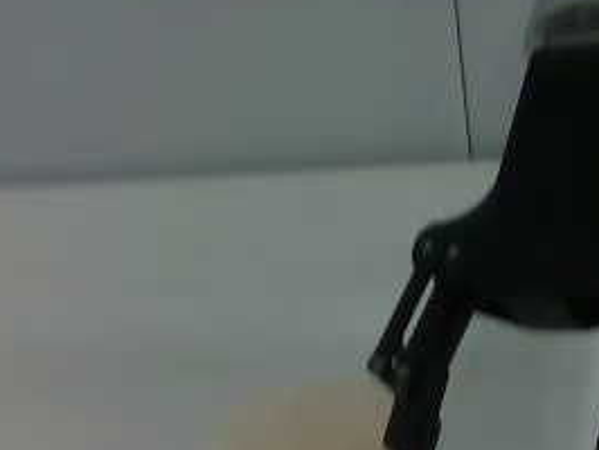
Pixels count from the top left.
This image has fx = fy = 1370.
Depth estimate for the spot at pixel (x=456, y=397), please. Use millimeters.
622 mm
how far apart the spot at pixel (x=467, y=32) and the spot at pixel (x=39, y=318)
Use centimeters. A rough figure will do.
31 cm
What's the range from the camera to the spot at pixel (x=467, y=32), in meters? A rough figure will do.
0.85 m
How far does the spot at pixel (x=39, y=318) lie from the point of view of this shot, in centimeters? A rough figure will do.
75 cm
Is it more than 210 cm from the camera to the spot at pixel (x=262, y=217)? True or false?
False
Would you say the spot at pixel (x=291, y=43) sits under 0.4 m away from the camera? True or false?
False
